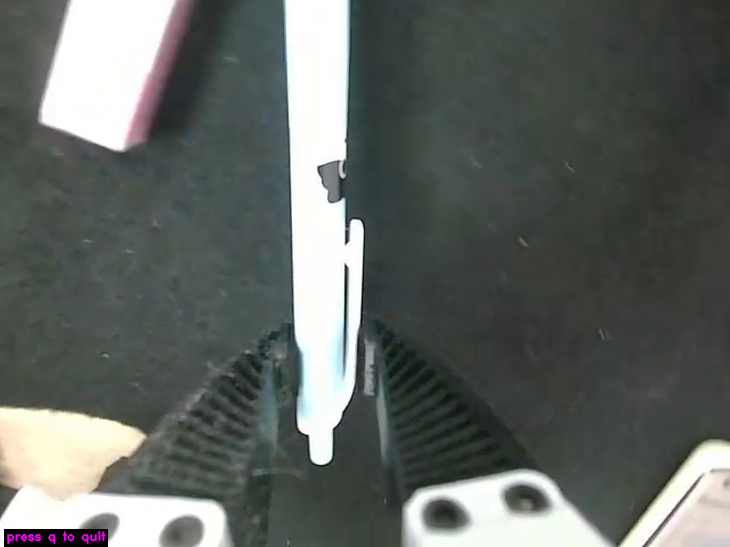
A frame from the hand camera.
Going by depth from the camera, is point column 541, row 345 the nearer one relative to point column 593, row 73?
nope
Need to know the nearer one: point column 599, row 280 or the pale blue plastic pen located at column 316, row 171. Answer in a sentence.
Point column 599, row 280 and the pale blue plastic pen located at column 316, row 171 differ in depth, and the closer of them is the pale blue plastic pen located at column 316, row 171.
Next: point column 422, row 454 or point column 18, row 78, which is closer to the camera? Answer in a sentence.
When point column 422, row 454 and point column 18, row 78 are compared by distance to the camera, the closer is point column 422, row 454.
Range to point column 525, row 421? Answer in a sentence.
The distance between the lens and point column 525, row 421 is 175mm.
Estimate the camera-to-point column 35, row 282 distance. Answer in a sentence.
Point column 35, row 282 appears at a camera distance of 137mm.
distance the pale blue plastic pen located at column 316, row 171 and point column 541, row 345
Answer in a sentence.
Going straight from the pale blue plastic pen located at column 316, row 171 to point column 541, row 345 covers 95mm.
